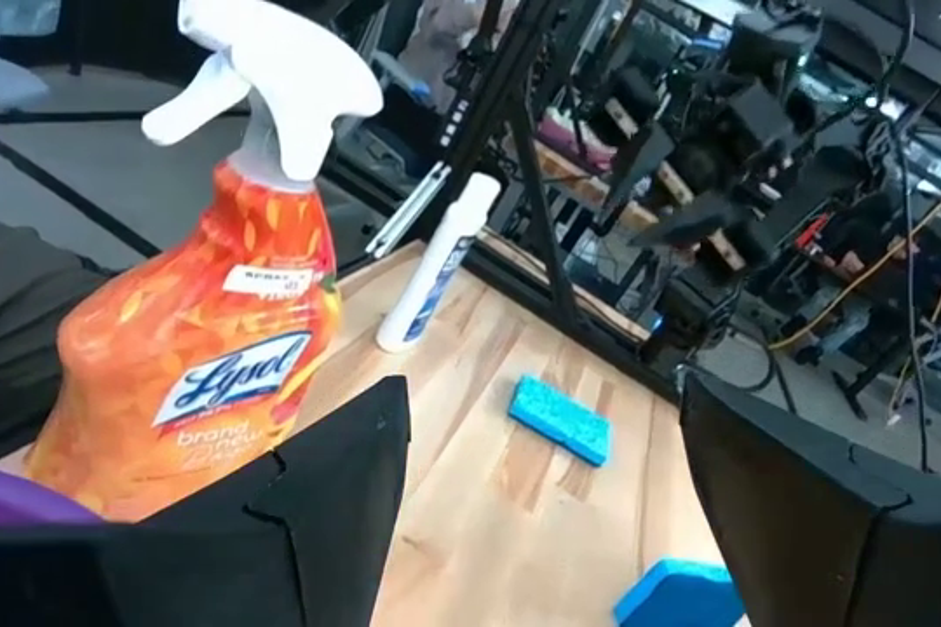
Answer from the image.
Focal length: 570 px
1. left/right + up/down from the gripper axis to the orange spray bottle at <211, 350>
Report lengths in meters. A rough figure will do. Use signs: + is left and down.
(0.14, 0.05)
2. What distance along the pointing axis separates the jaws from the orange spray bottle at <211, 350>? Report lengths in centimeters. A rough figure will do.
13
